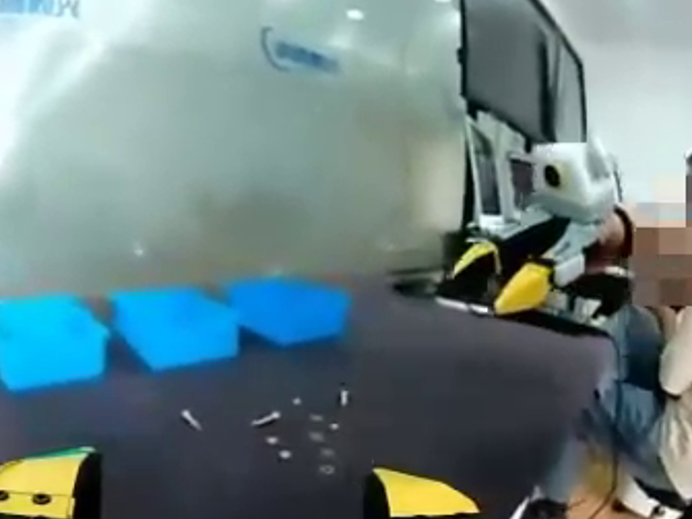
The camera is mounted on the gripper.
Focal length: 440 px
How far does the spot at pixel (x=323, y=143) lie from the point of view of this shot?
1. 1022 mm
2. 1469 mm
1
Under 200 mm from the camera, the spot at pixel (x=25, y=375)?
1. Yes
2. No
2
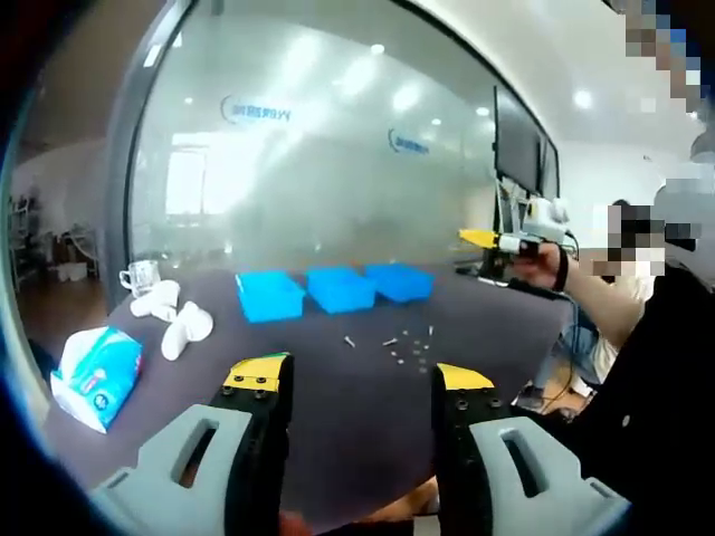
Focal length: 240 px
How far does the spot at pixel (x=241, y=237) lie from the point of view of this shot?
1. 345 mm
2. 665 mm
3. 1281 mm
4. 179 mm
2
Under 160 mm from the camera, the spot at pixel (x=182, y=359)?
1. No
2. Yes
1
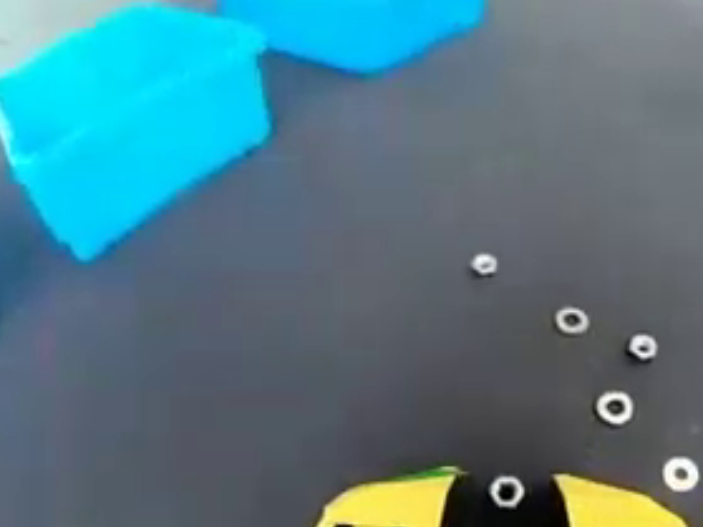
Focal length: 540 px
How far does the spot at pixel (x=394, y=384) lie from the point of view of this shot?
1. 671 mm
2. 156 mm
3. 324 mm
2
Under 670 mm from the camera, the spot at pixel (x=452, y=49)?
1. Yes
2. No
1
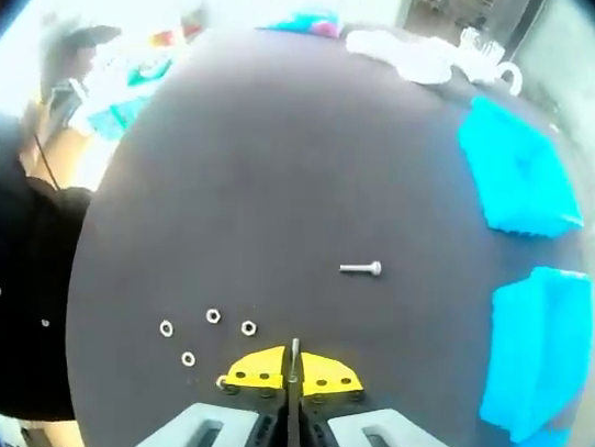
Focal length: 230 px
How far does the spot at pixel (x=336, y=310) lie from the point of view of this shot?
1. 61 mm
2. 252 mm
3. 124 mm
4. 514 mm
3
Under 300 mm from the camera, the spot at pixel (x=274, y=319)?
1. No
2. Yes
2
